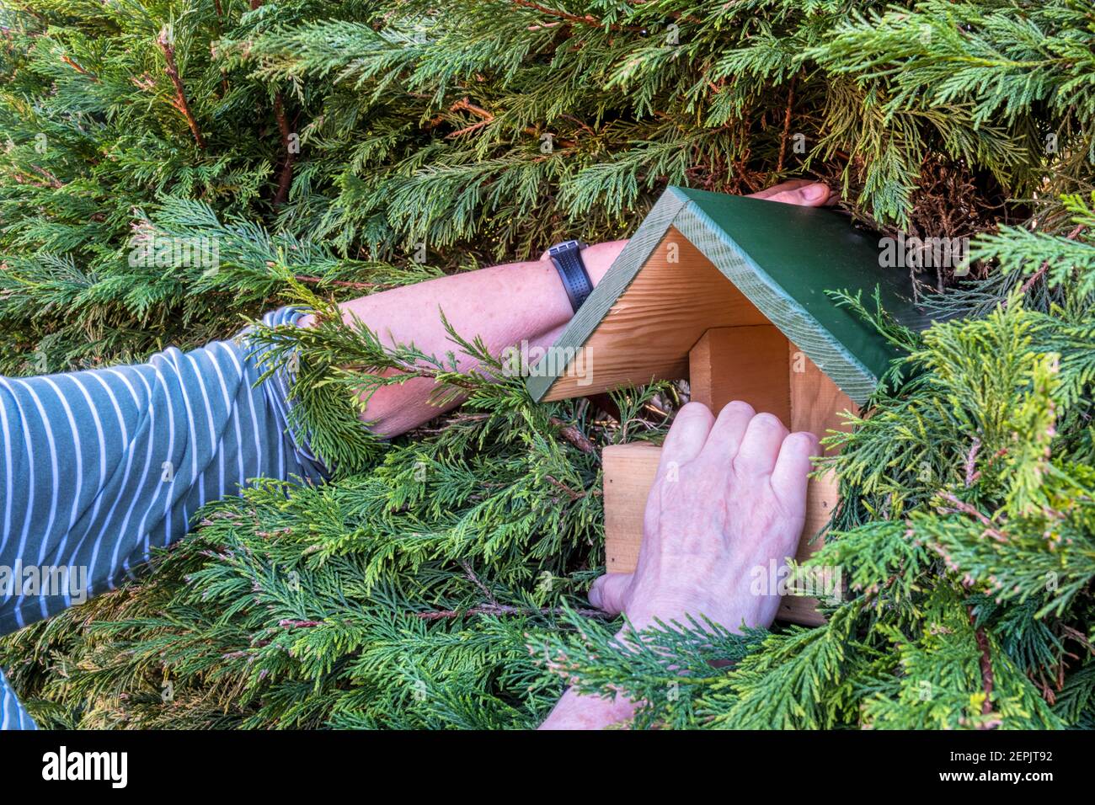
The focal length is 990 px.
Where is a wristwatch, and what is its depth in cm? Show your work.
Position in the image: (572, 270)
Opposite edges: (564, 241), (580, 306)
Size in the image = √((580 − 564)² + (306 − 241)²) = 67 px
Actual size ≈ 4.4 cm
Depth = focal length × actual size / size in the image = 990 × 4.4 / 67 = 65.0 cm
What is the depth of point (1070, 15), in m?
0.427
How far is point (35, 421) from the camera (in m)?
0.647
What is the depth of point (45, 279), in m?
0.885
